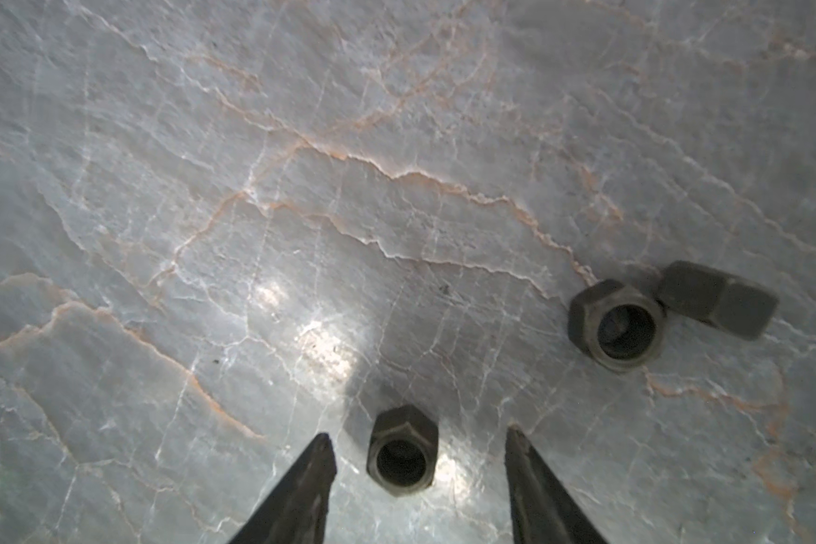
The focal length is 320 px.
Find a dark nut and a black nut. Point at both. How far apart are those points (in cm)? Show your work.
Dark nut: at (706, 294), depth ≈ 7.4 cm
Black nut: at (402, 453), depth ≈ 10.1 cm
Offset across the image ≈ 8.6 cm
Depth offset = 10.1 - 7.4 = 2.7 cm
Straight-line distance = √(offset across the image² + depth offset²) = √(8.6² + 2.7²) = 9.0 cm
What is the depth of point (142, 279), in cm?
10.5
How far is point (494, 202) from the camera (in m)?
0.09
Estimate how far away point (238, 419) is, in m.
0.11
